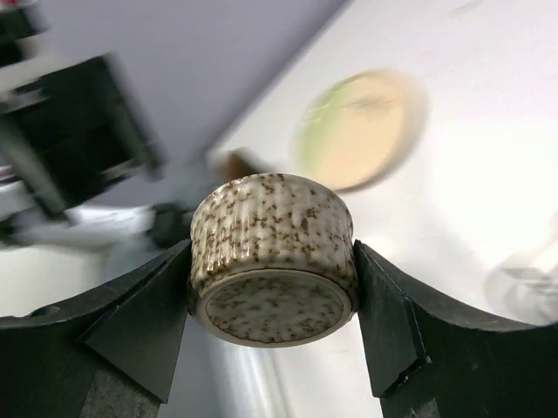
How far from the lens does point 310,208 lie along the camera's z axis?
0.115 meters

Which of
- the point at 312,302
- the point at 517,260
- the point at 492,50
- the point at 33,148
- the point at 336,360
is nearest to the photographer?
the point at 336,360

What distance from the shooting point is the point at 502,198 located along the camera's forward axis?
371mm

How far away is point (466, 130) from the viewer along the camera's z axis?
0.424m

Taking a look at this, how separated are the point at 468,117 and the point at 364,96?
17.0cm

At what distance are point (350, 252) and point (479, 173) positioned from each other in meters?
0.344

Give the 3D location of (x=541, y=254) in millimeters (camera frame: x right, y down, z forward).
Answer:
(250, 46, 331)

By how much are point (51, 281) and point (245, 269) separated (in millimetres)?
1092

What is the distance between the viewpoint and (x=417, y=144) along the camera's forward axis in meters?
0.461

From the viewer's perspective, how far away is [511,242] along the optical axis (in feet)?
1.152

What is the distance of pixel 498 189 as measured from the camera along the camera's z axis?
14.82 inches

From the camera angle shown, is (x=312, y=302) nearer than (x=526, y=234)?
Yes

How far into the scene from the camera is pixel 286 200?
0.113 metres

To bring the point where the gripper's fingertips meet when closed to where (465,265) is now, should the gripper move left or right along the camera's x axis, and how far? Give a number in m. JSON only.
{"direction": "right", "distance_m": 0.201}

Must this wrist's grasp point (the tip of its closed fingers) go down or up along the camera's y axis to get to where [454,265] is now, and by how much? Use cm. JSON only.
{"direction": "down", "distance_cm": 4.6}

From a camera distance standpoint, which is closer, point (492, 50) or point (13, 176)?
point (13, 176)

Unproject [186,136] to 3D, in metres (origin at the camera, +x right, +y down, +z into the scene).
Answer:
(-0.242, -0.172, 0.831)

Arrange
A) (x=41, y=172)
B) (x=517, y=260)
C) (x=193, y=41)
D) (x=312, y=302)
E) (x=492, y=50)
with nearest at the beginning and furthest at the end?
(x=312, y=302) < (x=41, y=172) < (x=517, y=260) < (x=492, y=50) < (x=193, y=41)

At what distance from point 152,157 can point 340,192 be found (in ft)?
1.033

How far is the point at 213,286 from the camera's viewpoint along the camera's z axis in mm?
97

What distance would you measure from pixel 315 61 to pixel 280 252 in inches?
25.22

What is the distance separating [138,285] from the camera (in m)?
0.086

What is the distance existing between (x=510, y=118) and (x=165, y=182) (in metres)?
0.757

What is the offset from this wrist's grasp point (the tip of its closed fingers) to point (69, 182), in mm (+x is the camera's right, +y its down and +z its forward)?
(-164, -38, 117)

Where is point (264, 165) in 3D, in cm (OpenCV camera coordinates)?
(-4.0, -8.1, 65.6)

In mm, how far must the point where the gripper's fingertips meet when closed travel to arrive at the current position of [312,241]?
46
